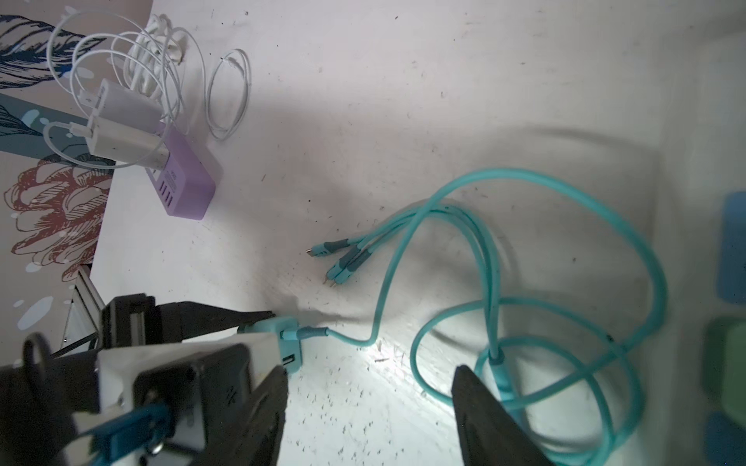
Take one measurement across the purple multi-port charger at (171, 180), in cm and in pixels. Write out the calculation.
Real size ~ 5.9 cm
Endpoints: (156, 190), (201, 163)
Size in the image = sqrt((201 - 156)**2 + (190 - 163)**2) = 52 px
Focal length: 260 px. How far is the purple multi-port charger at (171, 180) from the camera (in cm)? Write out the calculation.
Distance from the camera = focal length * real size / size in the image = 260 * 5.9 / 52 = 29.5 cm
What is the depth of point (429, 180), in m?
0.168
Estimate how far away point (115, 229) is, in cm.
45.4
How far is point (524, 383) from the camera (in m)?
0.133
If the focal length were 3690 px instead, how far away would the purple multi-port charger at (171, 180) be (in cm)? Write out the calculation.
Distance from the camera = focal length * real size / size in the image = 3690 * 5.9 / 52 = 418.7 cm
